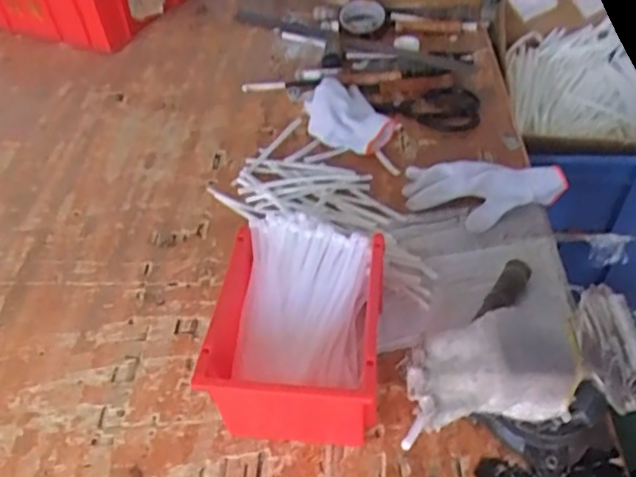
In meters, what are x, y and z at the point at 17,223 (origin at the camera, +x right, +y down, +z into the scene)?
(-0.430, -0.021, 0.831)

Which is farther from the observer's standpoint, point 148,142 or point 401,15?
point 401,15

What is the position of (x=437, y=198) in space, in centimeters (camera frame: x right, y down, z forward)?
(16.1, -5.3, 77.8)

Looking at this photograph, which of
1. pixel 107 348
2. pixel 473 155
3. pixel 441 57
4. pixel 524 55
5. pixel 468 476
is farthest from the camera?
pixel 524 55

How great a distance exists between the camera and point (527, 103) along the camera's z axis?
1.135m

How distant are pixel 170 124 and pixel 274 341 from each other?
566 mm

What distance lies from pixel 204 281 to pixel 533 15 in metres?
0.939

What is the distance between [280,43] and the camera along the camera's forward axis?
1.164 metres

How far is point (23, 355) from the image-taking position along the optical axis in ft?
2.154

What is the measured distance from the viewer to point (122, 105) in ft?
3.583

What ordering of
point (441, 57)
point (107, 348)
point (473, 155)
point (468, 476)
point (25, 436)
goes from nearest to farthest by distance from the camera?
point (468, 476) < point (25, 436) < point (107, 348) < point (473, 155) < point (441, 57)

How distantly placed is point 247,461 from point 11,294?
38.6cm

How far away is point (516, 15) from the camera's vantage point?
1.183 metres

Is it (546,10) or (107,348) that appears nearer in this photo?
(107,348)

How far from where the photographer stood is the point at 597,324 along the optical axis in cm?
49.6

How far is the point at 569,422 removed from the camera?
20.39 inches

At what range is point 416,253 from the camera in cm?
71.7

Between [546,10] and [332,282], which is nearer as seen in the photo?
[332,282]

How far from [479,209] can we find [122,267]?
1.538 ft

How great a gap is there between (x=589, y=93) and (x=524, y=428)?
0.885m

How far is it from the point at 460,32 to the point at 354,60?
8.87 inches

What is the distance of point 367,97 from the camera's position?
944mm

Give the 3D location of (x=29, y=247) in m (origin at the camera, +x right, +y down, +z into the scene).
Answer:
(-0.391, 0.012, 0.787)
